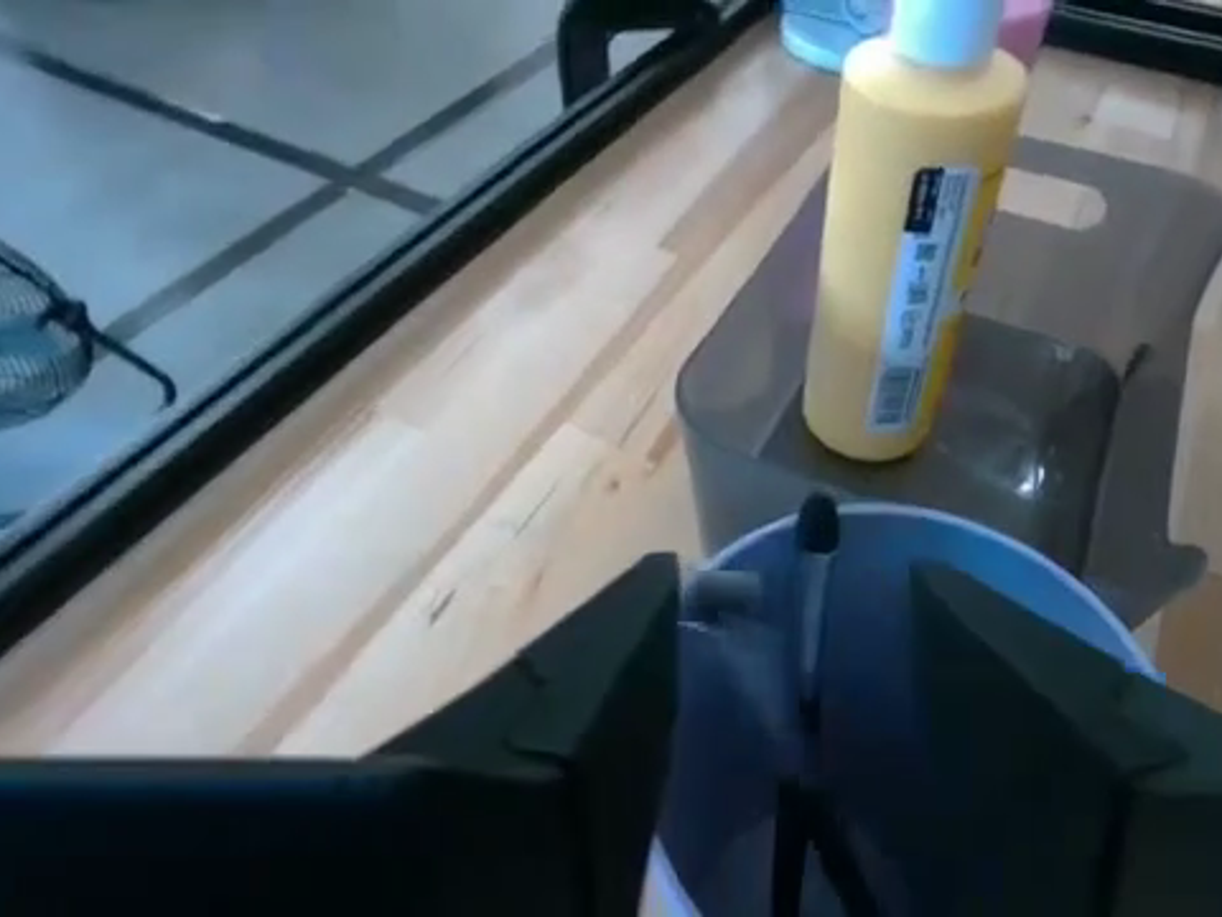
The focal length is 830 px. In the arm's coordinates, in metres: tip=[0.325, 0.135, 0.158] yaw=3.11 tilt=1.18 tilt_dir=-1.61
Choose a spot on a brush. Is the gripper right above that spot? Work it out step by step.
Brush: pixel (810, 666)
Going straight down, the gripper lands at: (772, 796)
Error right in the image ≈ 0.007 m
Error up in the image ≈ 0.015 m
Image right, in the arm's axes = (cos(yaw), sin(yaw)) = (cos(3.11), sin(3.11)) = (-1.000, 0.032)
Image up, in the arm's axes = (-sin(yaw), cos(yaw)) = (-0.032, -1.000)
Move = error right × image right + error up × image up = 0.007 × (-1.000, 0.032) + 0.015 × (-0.032, -1.000) = (-0.007, -0.015) m
New position = tip + move = (0.325, 0.135) + (-0.007, -0.015) = (0.318, 0.120) m
Length of the move = √((-0.007)² + (-0.015)²) = 0.017 m
Lined up (within 0.02 m)? 0.017 < 0.02, so yes
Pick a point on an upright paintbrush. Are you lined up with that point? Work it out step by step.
Upright paintbrush: pixel (813, 574)
Going straight down, the gripper lands at: (772, 796)
Error right in the image ≈ 0.005 m
Error up in the image ≈ 0.021 m
Image right, in the arm's axes = (cos(yaw), sin(yaw)) = (cos(3.11), sin(3.11)) = (-1.000, 0.032)
Image up, in the arm's axes = (-sin(yaw), cos(yaw)) = (-0.032, -1.000)
Move = error right × image right + error up × image up = 0.005 × (-1.000, 0.032) + 0.021 × (-0.032, -1.000) = (-0.006, -0.021) m
New position = tip + move = (0.325, 0.135) + (-0.006, -0.021) = (0.319, 0.114) m
Length of the move = √((-0.006)² + (-0.021)²) = 0.022 m
Lined up (within 0.02 m)? 0.022 ≥ 0.02, so no
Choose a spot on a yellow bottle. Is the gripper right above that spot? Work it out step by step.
Yellow bottle: pixel (915, 243)
Going straight down, the gripper lands at: (772, 796)
Error right in the image ≈ 0.044 m
Error up in the image ≈ 0.147 m
Image right, in the arm's axes = (cos(yaw), sin(yaw)) = (cos(3.11), sin(3.11)) = (-1.000, 0.032)
Image up, in the arm's axes = (-sin(yaw), cos(yaw)) = (-0.032, -1.000)
Move = error right × image right + error up × image up = 0.044 × (-1.000, 0.032) + 0.147 × (-0.032, -1.000) = (-0.049, -0.146) m
New position = tip + move = (0.325, 0.135) + (-0.049, -0.146) = (0.276, -0.011) m
Length of the move = √((-0.049)² + (-0.146)²) = 0.154 m
Lined up (within 0.02 m)? 0.154 ≥ 0.02, so no
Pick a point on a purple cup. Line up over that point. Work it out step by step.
Purple cup: pixel (877, 627)
Going straight down, the gripper lands at: (772, 796)
Error right in the image ≈ 0.018 m
Error up in the image ≈ 0.022 m
Image right, in the arm's axes = (cos(yaw), sin(yaw)) = (cos(3.11), sin(3.11)) = (-1.000, 0.032)
Image up, in the arm's axes = (-sin(yaw), cos(yaw)) = (-0.032, -1.000)
Move = error right × image right + error up × image up = 0.018 × (-1.000, 0.032) + 0.022 × (-0.032, -1.000) = (-0.019, -0.021) m
New position = tip + move = (0.325, 0.135) + (-0.019, -0.021) = (0.306, 0.114) m
Length of the move = √((-0.019)² + (-0.021)²) = 0.028 m
Lined up before the move (within 0.02 m)? 0.028 ≥ 0.02, so no
